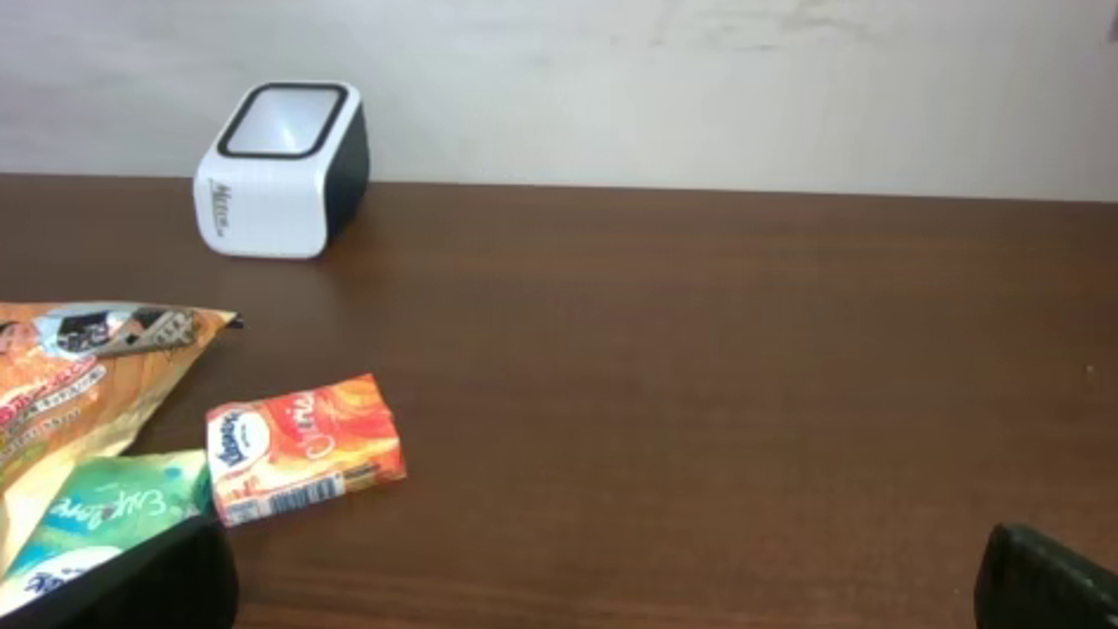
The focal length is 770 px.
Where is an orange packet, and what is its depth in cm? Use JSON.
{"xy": [303, 448], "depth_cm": 32.0}
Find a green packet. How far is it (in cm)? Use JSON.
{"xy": [128, 495], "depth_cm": 29.1}
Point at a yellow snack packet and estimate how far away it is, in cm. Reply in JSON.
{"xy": [72, 367], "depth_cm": 32.3}
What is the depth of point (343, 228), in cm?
54.7
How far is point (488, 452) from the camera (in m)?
0.36
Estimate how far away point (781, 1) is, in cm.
55.5
